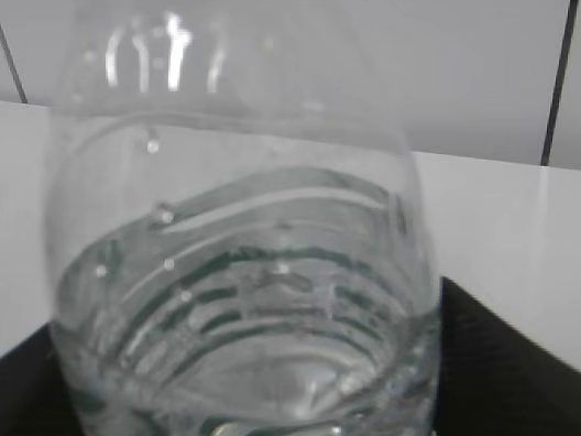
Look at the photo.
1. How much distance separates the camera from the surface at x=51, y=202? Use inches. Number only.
12.6
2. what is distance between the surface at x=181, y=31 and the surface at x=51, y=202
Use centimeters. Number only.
14.3
